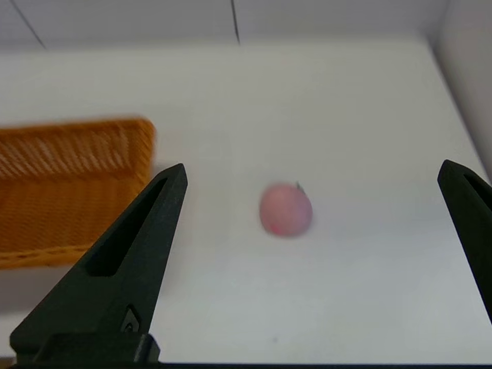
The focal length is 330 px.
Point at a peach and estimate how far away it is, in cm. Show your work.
Pixel: (286, 210)
Edges: (286, 183), (286, 238)
Apparent size = 238 - 183 = 55 px
Actual size ≈ 6.6 cm
Depth = focal length × actual size / apparent size = 330 × 6.6 / 55 = 39.6 cm
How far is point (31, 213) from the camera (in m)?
0.421
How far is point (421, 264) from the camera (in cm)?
38.2
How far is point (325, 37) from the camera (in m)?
0.648
